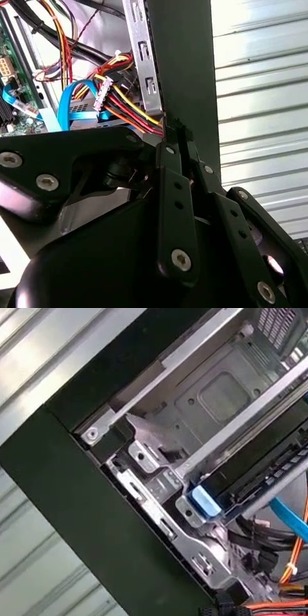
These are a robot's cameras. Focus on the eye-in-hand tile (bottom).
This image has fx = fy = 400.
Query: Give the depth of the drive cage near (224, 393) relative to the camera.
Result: It's roughly 34.1 cm from the lens.
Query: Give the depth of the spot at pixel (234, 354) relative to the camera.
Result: It's roughly 33.7 cm from the lens.
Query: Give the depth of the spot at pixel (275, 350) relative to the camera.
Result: It's roughly 31.7 cm from the lens.
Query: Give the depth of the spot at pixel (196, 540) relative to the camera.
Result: It's roughly 18.5 cm from the lens.
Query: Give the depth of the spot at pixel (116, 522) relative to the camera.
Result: It's roughly 18.5 cm from the lens.
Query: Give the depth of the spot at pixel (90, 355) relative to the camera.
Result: It's roughly 36.7 cm from the lens.
